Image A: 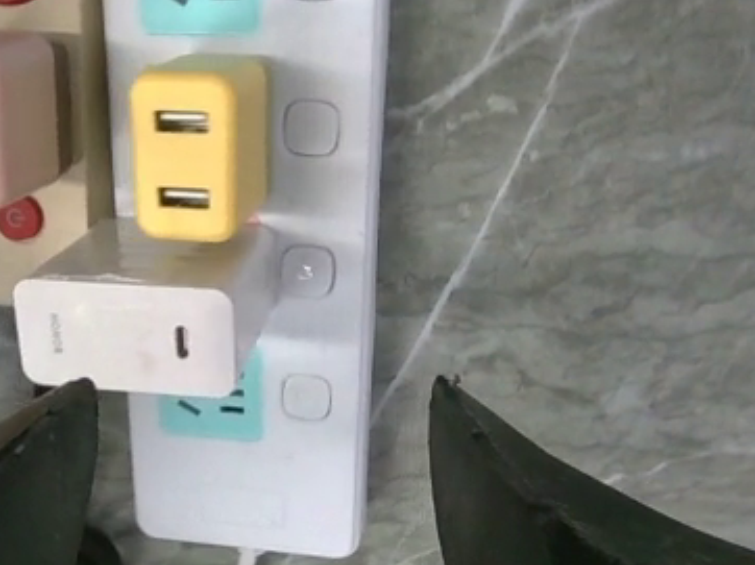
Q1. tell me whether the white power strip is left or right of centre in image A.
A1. left

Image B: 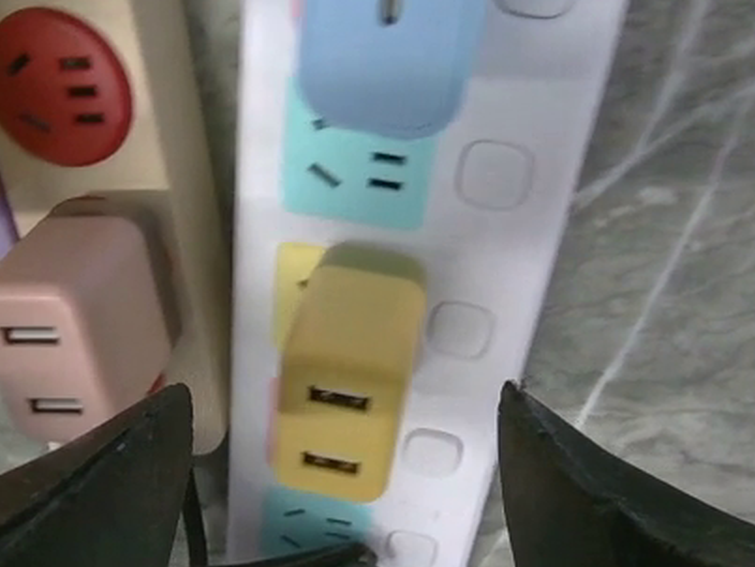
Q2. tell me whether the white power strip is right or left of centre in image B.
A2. right

